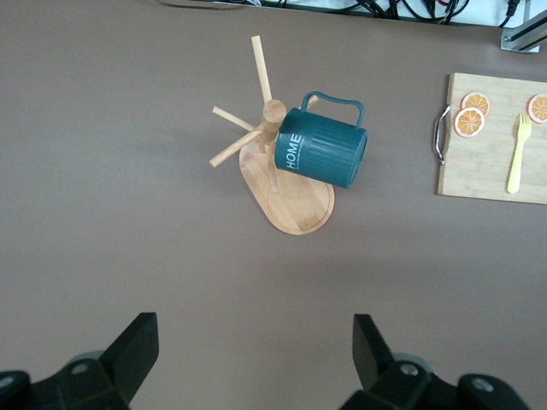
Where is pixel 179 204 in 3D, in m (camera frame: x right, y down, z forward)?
(-0.181, -0.008, 0.624)

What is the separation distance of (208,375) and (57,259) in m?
0.361

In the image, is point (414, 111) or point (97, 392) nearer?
point (97, 392)

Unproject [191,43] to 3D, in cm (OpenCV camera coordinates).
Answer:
(-15.6, -30.6, 61.1)

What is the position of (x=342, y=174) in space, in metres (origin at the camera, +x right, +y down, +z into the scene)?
(0.077, -0.039, 0.384)

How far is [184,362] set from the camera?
2.105 ft

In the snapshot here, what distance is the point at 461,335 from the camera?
68.1cm

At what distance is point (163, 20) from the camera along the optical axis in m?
0.605

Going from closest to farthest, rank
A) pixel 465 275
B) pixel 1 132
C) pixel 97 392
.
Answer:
pixel 97 392
pixel 1 132
pixel 465 275

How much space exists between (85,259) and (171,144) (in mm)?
268

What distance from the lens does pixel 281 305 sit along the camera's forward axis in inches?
25.57

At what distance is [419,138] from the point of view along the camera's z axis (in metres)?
0.653

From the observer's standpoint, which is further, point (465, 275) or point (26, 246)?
point (465, 275)

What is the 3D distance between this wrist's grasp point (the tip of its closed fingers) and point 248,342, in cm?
52.6

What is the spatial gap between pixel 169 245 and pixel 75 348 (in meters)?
0.265

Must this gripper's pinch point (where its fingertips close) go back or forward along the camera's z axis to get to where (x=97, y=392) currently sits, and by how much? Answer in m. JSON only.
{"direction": "back", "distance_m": 0.069}

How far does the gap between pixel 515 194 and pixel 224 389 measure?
0.699 meters

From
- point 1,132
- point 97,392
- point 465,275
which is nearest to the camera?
point 97,392

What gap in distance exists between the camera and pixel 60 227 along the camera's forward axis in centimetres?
60.9

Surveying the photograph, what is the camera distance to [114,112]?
0.606 metres

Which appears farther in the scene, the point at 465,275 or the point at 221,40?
the point at 465,275

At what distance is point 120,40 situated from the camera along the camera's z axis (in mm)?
601

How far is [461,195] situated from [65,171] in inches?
29.75

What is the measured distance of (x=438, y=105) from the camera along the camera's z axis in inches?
25.65

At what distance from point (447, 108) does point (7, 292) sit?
904 mm

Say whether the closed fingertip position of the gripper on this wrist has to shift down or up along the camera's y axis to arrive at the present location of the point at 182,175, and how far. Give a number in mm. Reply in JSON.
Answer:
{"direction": "up", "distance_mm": 124}

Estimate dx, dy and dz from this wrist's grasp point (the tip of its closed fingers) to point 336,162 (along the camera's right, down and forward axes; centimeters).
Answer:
(7.9, -11.5, 21.4)
